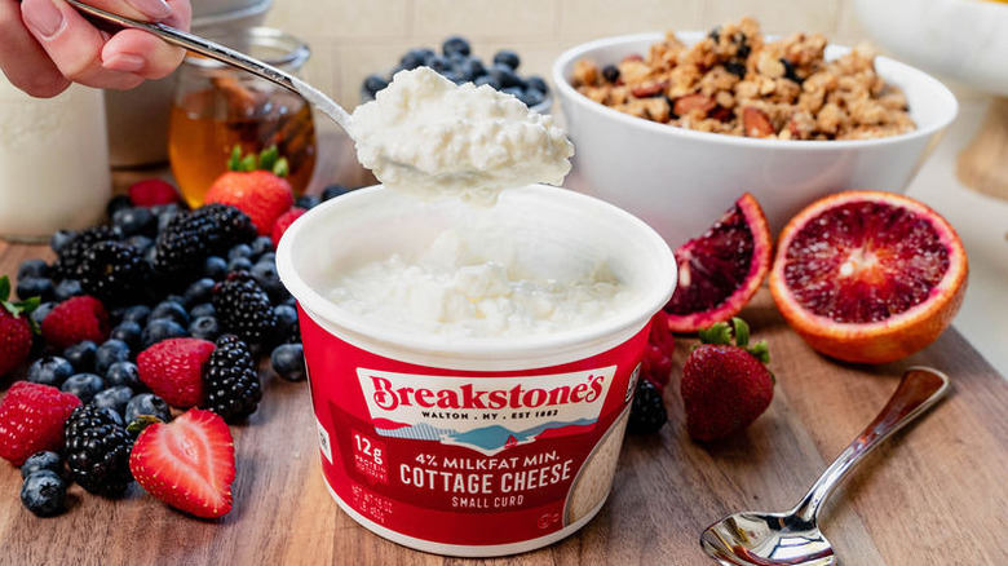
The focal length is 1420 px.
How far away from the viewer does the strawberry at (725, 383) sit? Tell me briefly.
Roughly 18.6 inches from the viewpoint.
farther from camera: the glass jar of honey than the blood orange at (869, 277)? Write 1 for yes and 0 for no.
1
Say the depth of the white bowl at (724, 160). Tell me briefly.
Looks like 21.2 inches.
